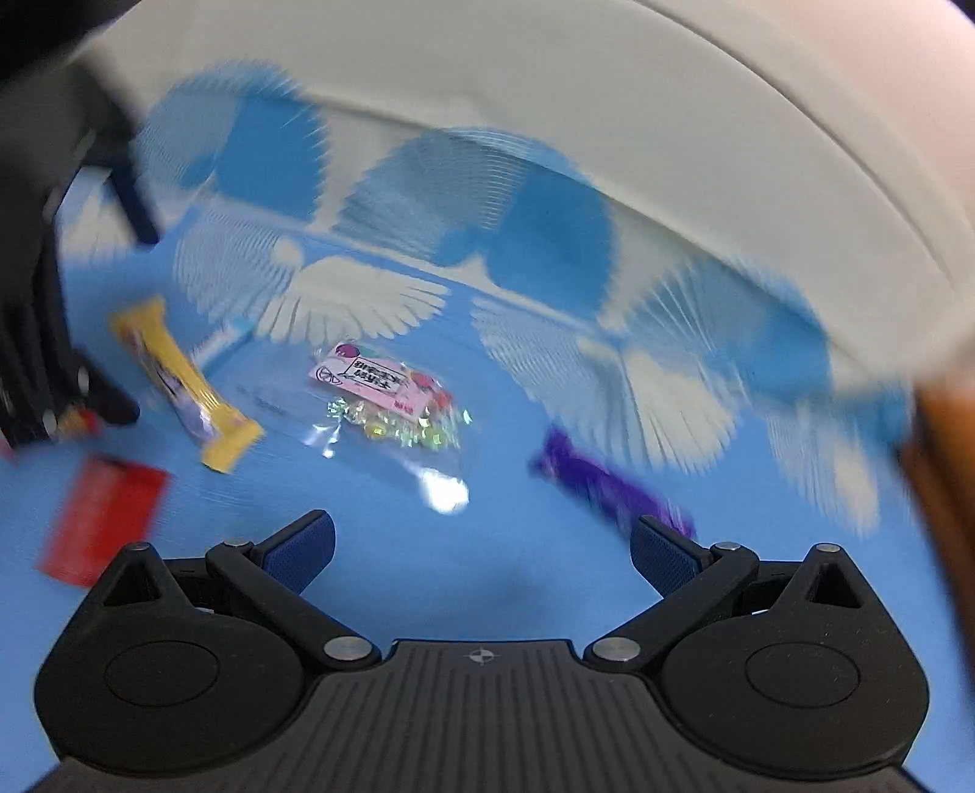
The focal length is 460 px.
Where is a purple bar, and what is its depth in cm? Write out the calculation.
Pixel: (610, 488)
Opposite edges: (600, 515), (626, 478)
Size in pixels = sqrt((626 - 600)**2 + (515 - 478)**2) = 45 px
Actual size ~ 2.8 cm
Distance = focal length * actual size / size in pixels = 460 * 2.8 / 45 = 28.6 cm
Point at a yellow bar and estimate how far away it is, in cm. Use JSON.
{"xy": [183, 391], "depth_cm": 20.3}
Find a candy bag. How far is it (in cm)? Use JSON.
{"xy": [390, 403], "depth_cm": 27.9}
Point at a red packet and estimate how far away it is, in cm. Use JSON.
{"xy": [104, 519], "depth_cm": 15.9}
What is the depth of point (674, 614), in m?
0.07
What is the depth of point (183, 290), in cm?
29.7
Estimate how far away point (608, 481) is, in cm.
27.3
